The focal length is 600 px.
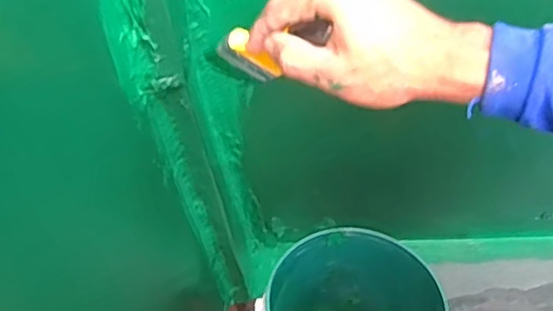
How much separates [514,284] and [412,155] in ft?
0.872

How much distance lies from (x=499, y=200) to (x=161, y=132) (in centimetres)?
58.7

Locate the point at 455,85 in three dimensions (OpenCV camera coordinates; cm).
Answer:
(11.3, -4.4, 37.4)

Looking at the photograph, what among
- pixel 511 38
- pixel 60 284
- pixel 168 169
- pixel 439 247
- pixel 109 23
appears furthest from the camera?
pixel 439 247

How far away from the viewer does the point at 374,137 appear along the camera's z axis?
1.007 m

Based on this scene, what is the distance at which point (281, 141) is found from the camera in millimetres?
1027

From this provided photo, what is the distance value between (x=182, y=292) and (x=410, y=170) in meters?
0.418

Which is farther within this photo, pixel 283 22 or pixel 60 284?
pixel 60 284

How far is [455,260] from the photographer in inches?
37.28

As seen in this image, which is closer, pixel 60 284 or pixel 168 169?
pixel 168 169

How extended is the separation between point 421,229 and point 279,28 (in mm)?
663

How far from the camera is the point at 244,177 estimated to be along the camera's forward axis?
88.4 cm

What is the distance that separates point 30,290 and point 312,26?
51.8 cm

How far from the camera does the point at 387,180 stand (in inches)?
39.70

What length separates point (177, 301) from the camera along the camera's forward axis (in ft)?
2.844

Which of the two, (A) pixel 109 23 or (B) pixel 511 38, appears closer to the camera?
(B) pixel 511 38

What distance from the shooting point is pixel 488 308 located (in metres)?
0.880

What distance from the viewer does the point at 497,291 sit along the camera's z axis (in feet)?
2.924

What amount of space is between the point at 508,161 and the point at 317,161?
1.030 feet

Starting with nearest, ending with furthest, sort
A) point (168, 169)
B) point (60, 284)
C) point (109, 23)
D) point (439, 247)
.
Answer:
1. point (109, 23)
2. point (168, 169)
3. point (60, 284)
4. point (439, 247)

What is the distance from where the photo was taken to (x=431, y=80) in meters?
0.378

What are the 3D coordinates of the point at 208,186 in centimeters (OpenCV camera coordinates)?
(-7.8, 3.8, 72.3)

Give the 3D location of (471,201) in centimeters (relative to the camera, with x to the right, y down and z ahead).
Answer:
(32.5, 7.7, 97.2)
